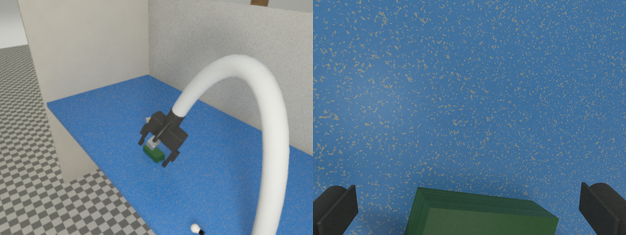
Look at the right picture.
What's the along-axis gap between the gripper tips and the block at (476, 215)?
14 mm.
